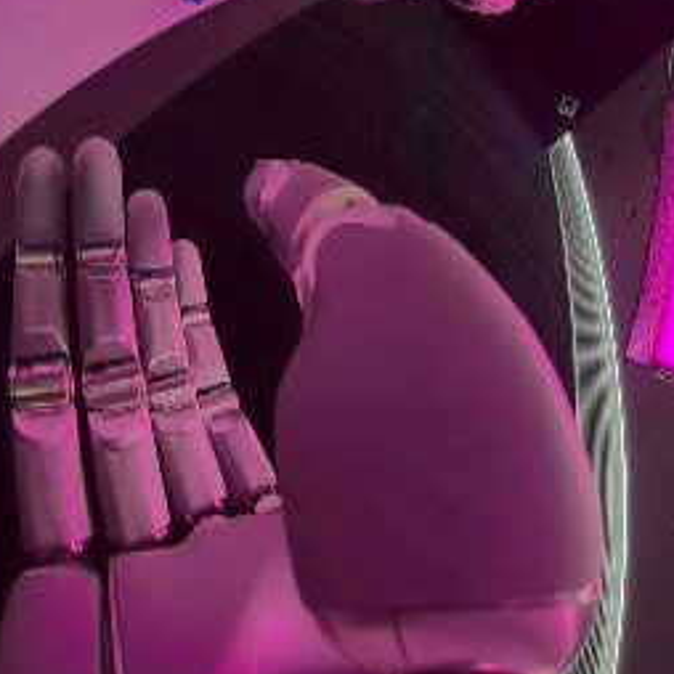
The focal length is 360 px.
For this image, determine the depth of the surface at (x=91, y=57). 6.7 in
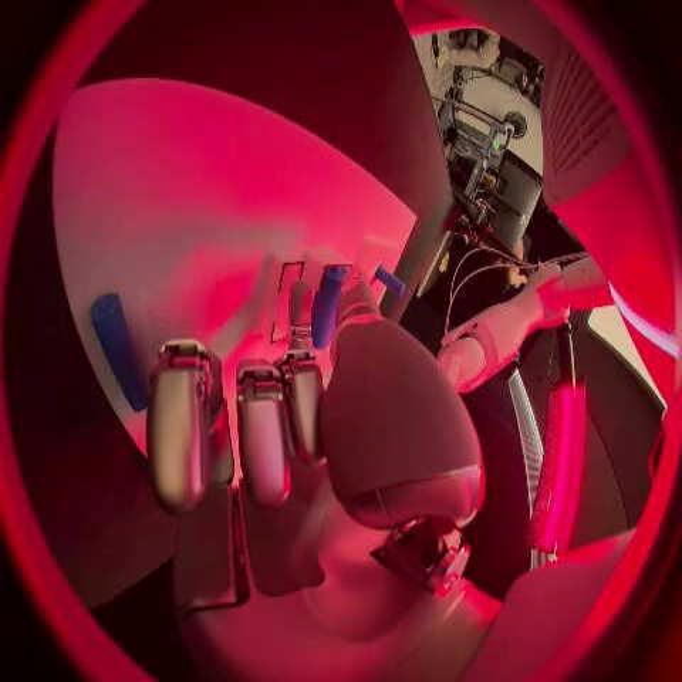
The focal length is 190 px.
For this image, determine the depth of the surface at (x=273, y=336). 5.7 in
